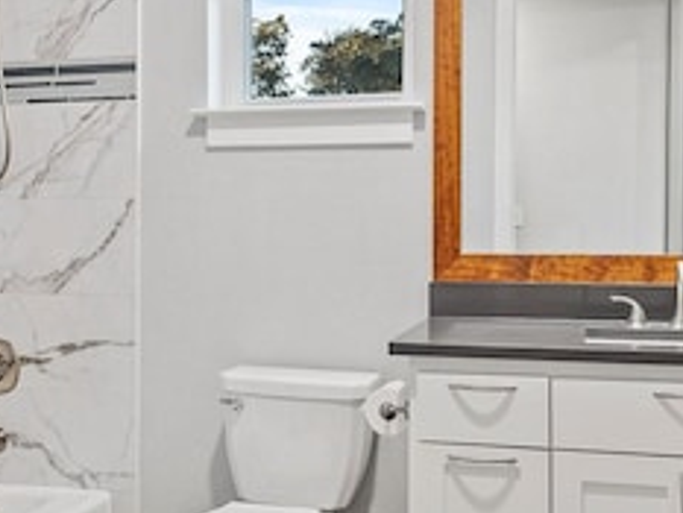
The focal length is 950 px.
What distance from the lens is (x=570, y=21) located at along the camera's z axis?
8.13 ft

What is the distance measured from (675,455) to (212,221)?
1.46 m

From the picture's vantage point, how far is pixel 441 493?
2.06 metres

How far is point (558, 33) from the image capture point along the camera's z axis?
2487 millimetres

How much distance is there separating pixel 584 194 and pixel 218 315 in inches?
43.2

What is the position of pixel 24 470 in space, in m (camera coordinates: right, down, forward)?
(-0.98, 0.66, 2.98)

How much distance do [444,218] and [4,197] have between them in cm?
138

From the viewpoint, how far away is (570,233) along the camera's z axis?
2.51 metres

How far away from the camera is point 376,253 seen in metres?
2.67

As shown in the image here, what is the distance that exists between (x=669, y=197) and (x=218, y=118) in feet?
4.19

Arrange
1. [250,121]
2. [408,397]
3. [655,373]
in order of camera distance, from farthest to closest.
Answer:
[250,121], [408,397], [655,373]

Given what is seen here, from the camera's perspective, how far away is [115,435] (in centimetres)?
290

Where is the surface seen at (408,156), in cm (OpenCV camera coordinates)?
(19, -28, 263)

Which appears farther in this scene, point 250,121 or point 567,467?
point 250,121

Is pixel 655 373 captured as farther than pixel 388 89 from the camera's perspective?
No

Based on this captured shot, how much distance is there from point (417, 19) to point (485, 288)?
2.52 feet

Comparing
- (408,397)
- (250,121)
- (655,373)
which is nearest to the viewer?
(655,373)

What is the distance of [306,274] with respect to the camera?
8.95ft

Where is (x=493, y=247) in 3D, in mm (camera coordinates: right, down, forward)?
(415, -25, 2570)

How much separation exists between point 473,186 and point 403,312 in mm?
399

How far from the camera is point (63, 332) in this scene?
293cm

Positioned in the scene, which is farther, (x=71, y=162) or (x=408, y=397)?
(x=71, y=162)

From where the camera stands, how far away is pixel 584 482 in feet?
6.48
